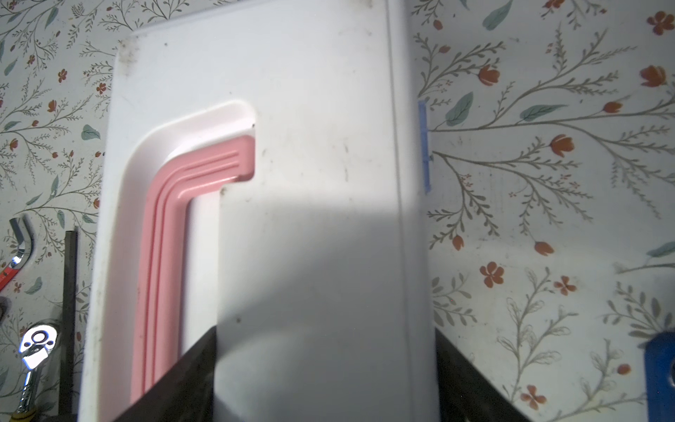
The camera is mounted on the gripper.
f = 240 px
Prompt: tell me up or down in the wrist image to point at the tool kit near (310, 109)
Response: up

Prompt: In the direction the gripper is pointing, how far off is the tool kit near (310, 109)? No need to be exact.
Response: 0.03 metres

